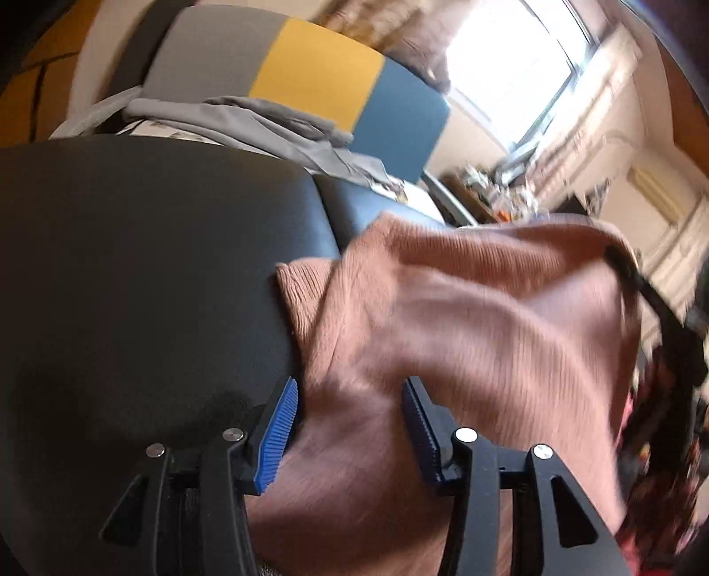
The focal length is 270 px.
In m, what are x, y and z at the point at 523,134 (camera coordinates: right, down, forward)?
(1.188, -1.187, 1.296)

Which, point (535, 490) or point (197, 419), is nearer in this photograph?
point (535, 490)

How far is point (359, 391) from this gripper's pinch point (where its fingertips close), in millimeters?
16

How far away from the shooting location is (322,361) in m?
0.163

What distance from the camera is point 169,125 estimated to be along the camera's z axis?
0.466 meters

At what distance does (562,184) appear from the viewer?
140.4cm

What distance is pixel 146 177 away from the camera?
8.60 inches

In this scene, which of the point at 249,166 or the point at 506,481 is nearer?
the point at 506,481

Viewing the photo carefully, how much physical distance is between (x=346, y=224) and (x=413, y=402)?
0.955 ft

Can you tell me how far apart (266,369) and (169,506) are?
122 mm

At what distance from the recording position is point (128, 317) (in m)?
0.136

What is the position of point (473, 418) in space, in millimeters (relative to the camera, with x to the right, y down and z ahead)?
(57, 50, 108)

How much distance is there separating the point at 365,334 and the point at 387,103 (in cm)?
98.6

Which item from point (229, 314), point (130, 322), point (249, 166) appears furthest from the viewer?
point (249, 166)

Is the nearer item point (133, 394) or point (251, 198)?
point (133, 394)

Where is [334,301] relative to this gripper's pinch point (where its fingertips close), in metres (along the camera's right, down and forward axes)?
(-0.010, -0.039, 0.063)

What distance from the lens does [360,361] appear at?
0.529 ft

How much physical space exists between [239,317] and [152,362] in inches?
2.80

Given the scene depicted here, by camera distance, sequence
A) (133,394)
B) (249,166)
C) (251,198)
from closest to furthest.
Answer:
(133,394) → (251,198) → (249,166)

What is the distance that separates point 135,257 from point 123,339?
0.244ft

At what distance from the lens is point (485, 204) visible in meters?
1.260

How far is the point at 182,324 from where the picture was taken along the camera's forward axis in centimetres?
15.6

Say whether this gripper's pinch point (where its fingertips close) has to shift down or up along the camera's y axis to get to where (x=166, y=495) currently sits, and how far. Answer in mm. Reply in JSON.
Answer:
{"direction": "down", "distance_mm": 18}

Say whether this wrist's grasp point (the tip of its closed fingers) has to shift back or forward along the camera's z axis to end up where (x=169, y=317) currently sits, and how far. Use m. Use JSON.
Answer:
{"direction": "forward", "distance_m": 0.023}

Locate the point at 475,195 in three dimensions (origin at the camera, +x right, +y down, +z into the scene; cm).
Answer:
(69.2, -62.0, 128.6)

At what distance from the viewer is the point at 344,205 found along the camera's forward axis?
38.5 centimetres

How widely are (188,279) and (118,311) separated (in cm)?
6.1
